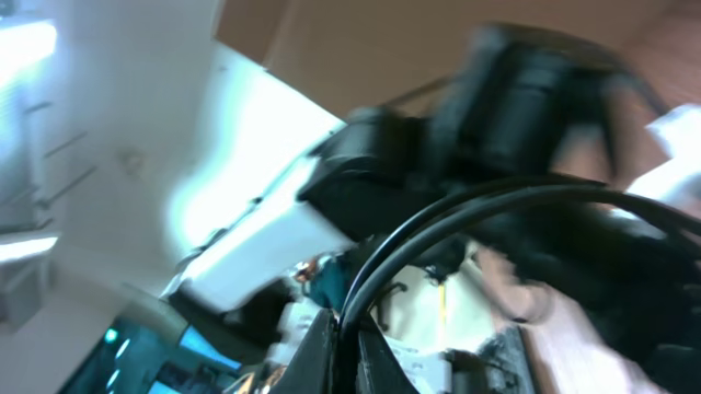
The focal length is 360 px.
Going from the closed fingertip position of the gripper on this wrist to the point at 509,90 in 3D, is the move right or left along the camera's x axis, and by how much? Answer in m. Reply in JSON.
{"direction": "right", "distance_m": 0.080}

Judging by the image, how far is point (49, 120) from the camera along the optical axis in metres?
2.791

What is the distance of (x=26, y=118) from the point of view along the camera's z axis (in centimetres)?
262.5

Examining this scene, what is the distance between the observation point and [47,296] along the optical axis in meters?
4.103

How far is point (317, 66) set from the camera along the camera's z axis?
803 mm

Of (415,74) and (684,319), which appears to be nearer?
(684,319)

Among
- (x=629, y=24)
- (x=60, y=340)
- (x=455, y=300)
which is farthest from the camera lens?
(x=60, y=340)

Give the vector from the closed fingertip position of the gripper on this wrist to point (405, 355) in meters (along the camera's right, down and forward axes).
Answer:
(0.066, 0.143, 0.301)

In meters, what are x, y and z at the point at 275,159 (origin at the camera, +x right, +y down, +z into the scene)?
(-0.522, -0.270, 2.597)

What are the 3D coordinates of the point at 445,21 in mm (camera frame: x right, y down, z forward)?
(195, -347, 701)

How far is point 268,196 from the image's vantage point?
26.0 centimetres

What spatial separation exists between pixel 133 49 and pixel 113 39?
136 mm

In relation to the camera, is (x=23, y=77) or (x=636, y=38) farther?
(x=23, y=77)

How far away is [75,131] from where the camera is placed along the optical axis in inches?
110.46

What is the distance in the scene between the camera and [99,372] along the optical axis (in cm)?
395.5

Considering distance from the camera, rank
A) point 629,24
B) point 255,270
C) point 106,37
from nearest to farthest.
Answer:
1. point 255,270
2. point 629,24
3. point 106,37

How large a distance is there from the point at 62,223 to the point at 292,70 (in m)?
3.855

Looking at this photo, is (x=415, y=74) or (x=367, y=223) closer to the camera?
(x=367, y=223)

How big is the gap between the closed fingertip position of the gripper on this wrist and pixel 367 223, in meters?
0.128

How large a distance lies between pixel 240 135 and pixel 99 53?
1069 mm

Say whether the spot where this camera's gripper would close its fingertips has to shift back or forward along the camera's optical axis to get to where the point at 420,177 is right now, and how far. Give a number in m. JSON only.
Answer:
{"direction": "forward", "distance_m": 0.110}

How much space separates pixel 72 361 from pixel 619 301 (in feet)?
17.173

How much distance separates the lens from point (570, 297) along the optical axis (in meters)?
0.196

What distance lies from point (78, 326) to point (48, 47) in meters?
3.263

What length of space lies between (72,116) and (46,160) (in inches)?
25.13

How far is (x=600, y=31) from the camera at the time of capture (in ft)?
2.158

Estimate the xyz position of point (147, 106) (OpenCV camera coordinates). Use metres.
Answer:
(-1.439, -0.645, 2.541)
